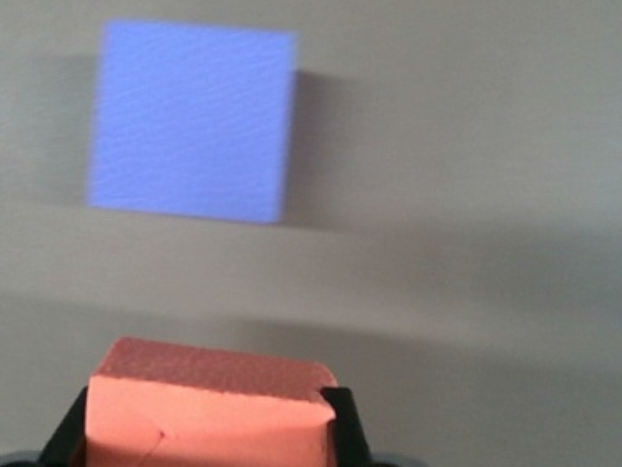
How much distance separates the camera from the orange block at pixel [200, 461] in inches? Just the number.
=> 5.2
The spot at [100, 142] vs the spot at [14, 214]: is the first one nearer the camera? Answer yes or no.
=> Yes
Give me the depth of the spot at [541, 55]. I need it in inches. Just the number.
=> 10.2
